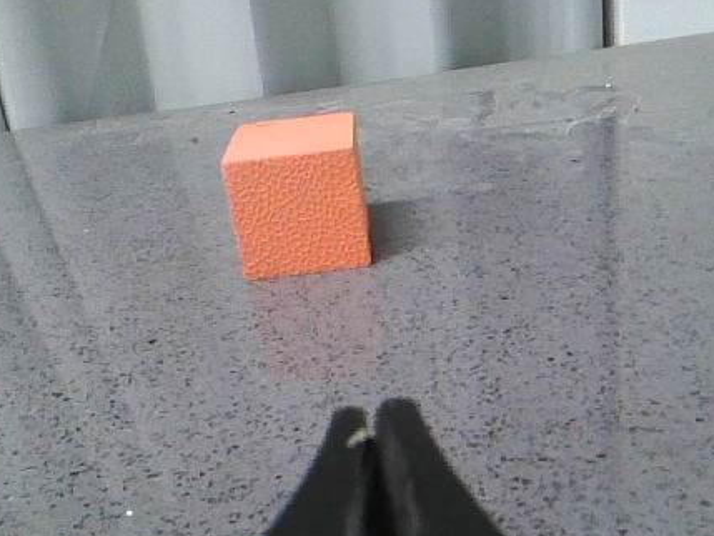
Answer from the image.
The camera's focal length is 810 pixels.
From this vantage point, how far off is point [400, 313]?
32.2 centimetres
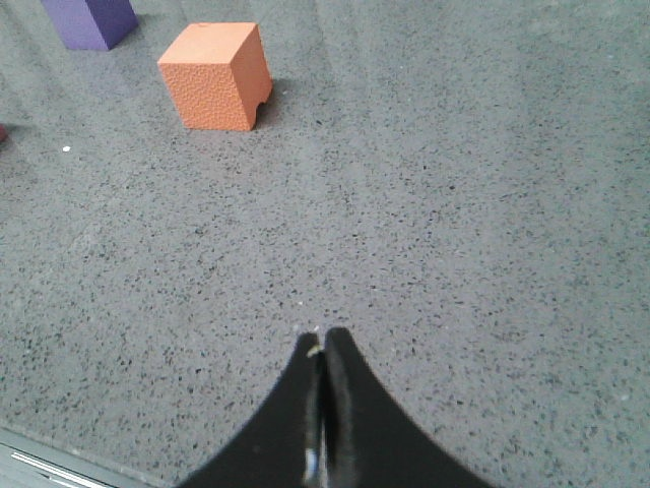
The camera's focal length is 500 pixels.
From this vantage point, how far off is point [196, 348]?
25.7 centimetres
